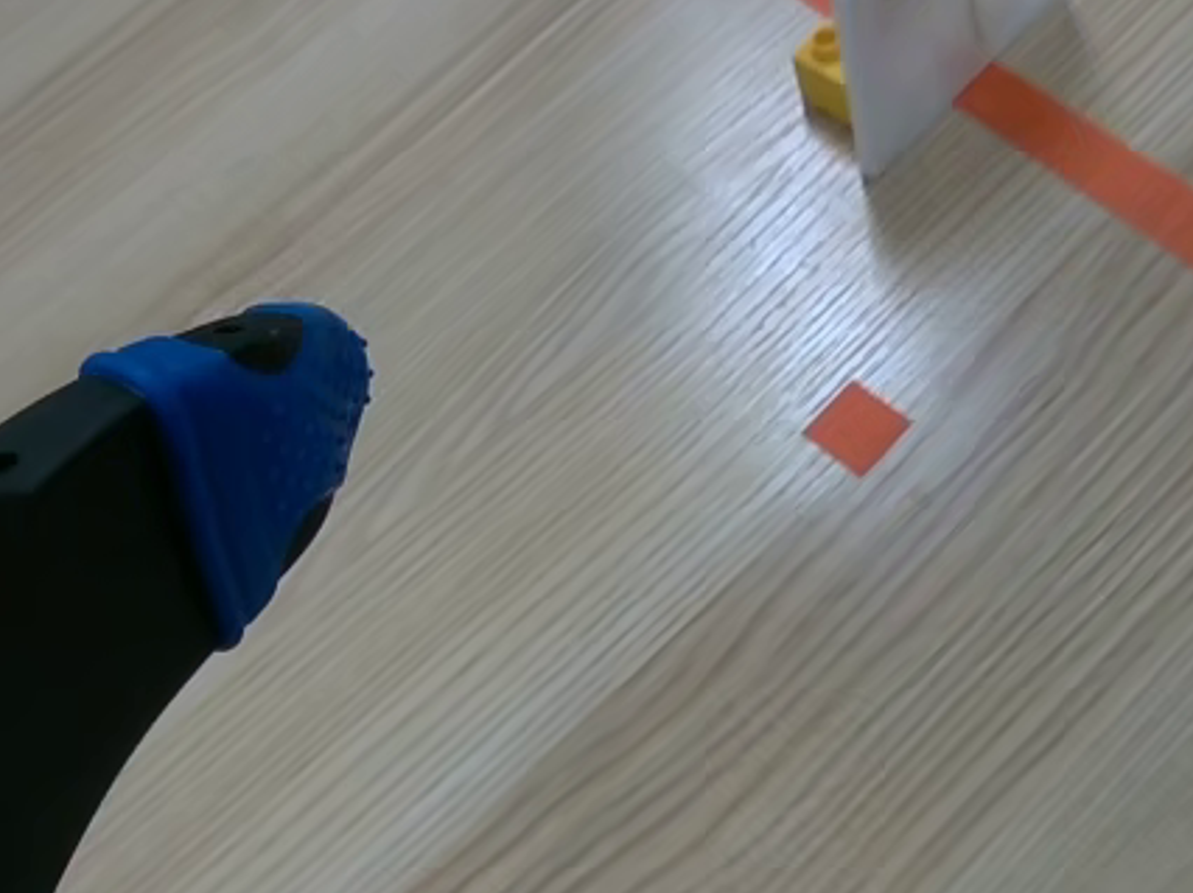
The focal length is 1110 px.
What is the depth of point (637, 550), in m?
0.280
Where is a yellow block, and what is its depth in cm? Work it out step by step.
Position in the image: (813, 82)
Opposite edges: (813, 31), (827, 116)
Size in pixels = √((827 − 813)² + (116 − 31)²) = 86 px
Actual size ≈ 2.6 cm
Depth = focal length × actual size ÷ size in pixels = 1110 × 2.6 ÷ 86 = 33.6 cm
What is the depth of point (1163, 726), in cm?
23.8
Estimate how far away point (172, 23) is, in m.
0.409
